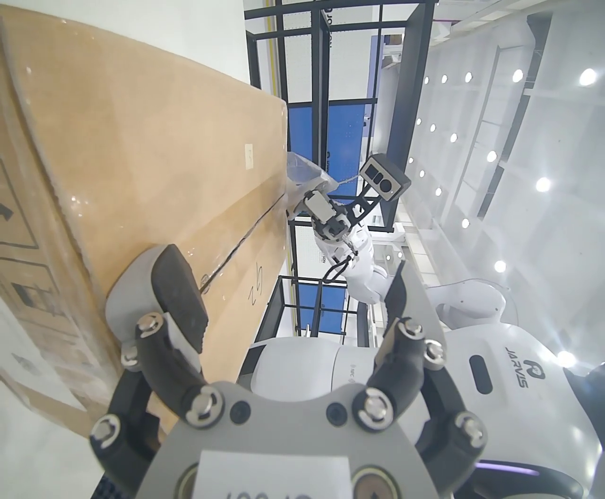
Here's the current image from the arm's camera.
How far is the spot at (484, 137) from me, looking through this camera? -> It's about 14.3ft away.
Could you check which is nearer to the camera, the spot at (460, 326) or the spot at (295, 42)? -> The spot at (460, 326) sits closer.
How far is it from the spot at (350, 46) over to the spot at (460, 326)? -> That's roughly 9.2ft.
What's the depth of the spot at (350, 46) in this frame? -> Approximately 7.2ft.
